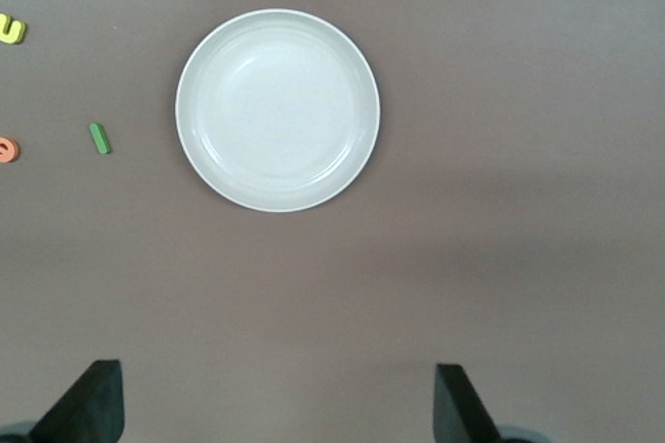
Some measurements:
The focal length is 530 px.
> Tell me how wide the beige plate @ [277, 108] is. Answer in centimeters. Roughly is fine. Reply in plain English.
The real-world width of the beige plate @ [277, 108] is close to 20 cm.
